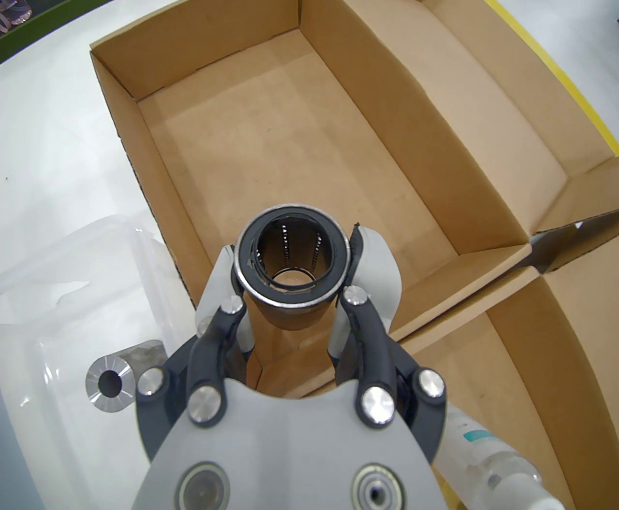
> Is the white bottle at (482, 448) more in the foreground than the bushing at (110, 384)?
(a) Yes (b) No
a
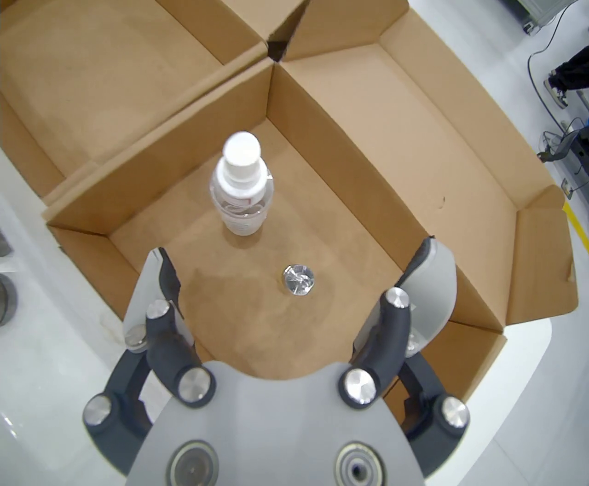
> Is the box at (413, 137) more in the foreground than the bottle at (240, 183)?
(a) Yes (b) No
b
